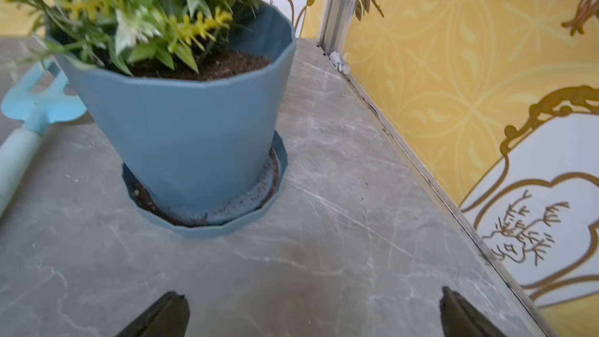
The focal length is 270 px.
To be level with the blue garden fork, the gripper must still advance sixteen centimetres.
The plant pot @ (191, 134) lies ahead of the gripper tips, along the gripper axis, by eight centimetres.
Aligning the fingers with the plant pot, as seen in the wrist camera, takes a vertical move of three centimetres up.
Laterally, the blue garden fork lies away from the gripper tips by twenty-three centimetres left.
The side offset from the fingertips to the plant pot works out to seven centimetres left.
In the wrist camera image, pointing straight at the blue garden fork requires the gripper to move up.
